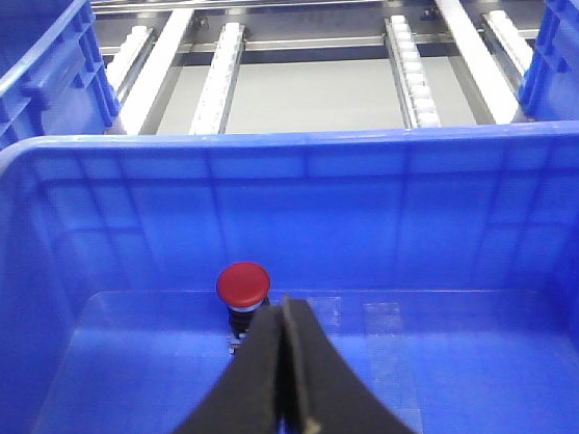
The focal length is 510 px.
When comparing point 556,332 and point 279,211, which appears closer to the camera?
point 279,211

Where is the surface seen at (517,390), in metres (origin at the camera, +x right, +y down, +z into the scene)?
(0.165, 0.126, 0.384)

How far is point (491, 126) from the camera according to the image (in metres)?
0.350

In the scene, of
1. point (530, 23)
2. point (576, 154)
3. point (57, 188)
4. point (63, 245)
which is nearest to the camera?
point (576, 154)

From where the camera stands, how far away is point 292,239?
1.347ft

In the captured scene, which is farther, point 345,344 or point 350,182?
point 345,344

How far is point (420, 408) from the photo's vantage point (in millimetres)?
382

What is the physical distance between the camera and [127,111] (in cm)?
69.5

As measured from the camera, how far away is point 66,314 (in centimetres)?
42.5

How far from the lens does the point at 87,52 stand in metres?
0.603

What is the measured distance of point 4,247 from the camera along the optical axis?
0.340m

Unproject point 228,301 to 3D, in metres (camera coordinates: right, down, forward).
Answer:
(-0.043, 0.060, 0.361)

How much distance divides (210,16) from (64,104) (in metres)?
0.512

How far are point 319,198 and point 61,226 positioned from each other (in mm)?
206

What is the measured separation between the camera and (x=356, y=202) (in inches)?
15.05

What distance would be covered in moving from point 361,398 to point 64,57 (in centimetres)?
55.5

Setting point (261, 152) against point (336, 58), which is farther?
point (336, 58)

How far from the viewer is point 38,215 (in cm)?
38.1

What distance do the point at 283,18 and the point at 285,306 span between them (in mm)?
955

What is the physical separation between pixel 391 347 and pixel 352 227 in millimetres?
102

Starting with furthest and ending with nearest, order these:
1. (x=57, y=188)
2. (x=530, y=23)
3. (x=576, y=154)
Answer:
(x=530, y=23)
(x=57, y=188)
(x=576, y=154)

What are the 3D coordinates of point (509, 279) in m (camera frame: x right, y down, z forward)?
(0.183, 0.052, 0.437)

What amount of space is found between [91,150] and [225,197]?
0.100 meters
